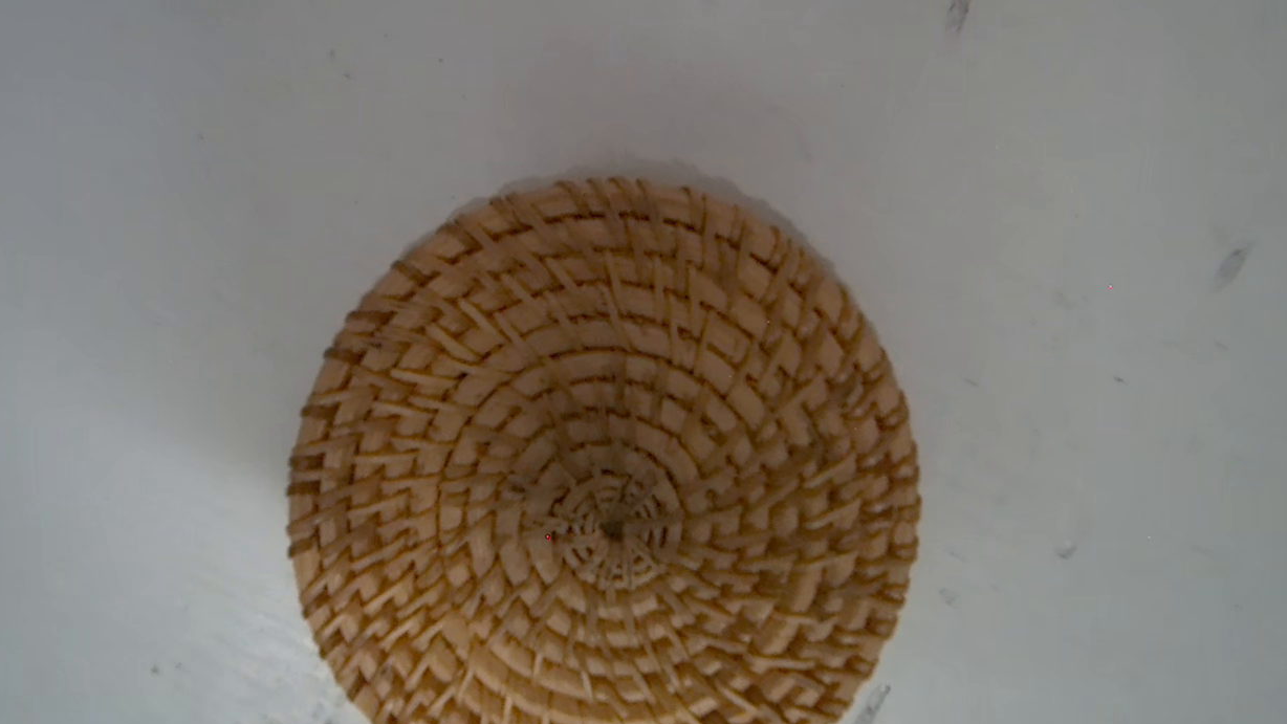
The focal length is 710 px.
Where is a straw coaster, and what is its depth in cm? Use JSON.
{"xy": [605, 501], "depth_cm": 12.3}
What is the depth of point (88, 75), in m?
0.116
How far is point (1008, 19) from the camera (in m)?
0.113
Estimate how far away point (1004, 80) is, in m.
0.114
